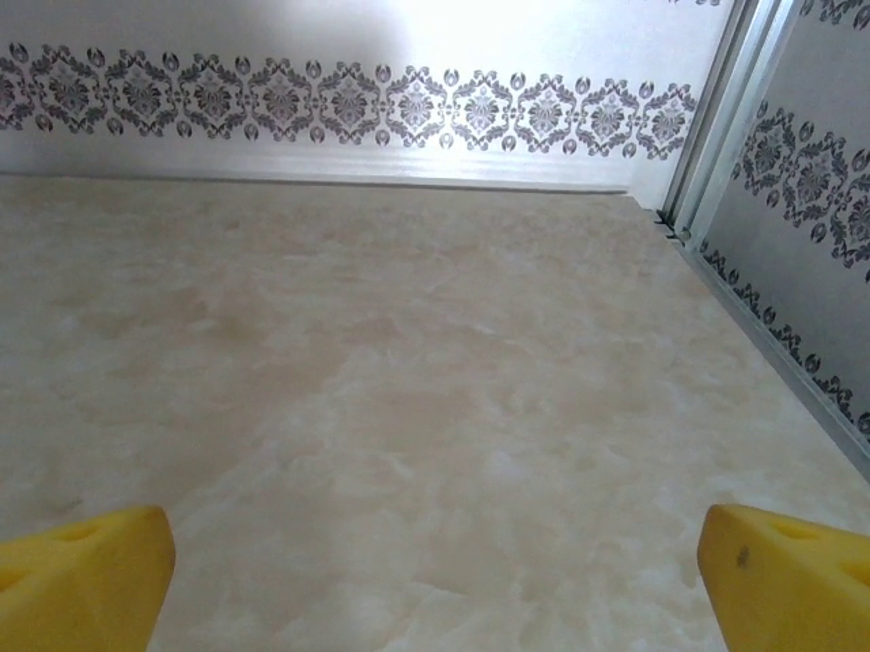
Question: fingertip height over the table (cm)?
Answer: 12.7 centimetres

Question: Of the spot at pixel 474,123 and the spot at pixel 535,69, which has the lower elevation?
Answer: The spot at pixel 474,123

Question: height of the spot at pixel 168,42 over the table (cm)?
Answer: 11.4 centimetres

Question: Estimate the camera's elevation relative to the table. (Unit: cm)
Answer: 21.3 centimetres

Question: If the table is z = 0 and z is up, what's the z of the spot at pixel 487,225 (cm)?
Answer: 0.0 centimetres

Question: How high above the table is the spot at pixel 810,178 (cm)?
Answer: 7.4 centimetres

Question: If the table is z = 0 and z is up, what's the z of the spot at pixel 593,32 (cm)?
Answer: 14.2 centimetres

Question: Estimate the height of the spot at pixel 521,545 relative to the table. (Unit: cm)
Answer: 0.0 centimetres

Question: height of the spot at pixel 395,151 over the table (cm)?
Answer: 3.0 centimetres

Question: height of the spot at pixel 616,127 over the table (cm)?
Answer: 6.3 centimetres

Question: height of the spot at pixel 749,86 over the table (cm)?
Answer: 11.5 centimetres

